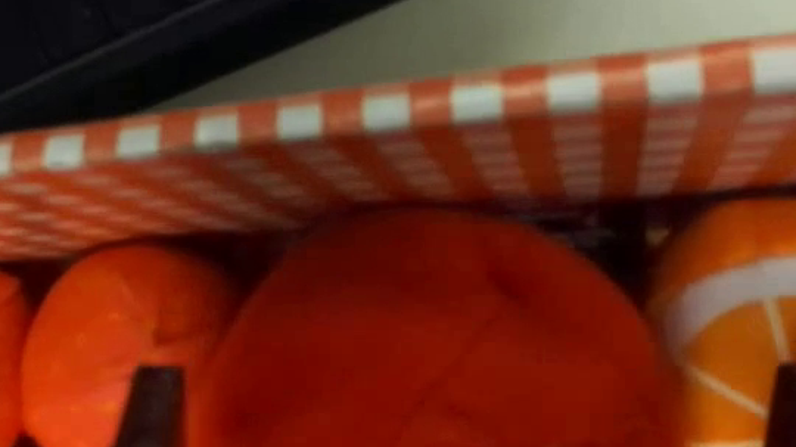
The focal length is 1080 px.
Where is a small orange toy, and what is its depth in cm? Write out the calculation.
Position in the image: (114, 347)
Opposite edges: (27, 431), (191, 252)
Apparent size = √((191 - 27)² + (431 - 252)²) = 243 px
Real size ≈ 4.5 cm
Depth = focal length · real size / apparent size = 1080 · 4.5 / 243 = 20.0 cm
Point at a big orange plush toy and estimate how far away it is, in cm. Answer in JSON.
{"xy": [453, 437], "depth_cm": 15.5}
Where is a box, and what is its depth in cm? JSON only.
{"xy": [347, 127], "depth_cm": 11.8}
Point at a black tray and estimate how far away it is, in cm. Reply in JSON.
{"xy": [24, 8], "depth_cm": 24.6}
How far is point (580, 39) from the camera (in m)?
0.212
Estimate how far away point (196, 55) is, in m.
0.198
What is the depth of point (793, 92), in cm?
10.8
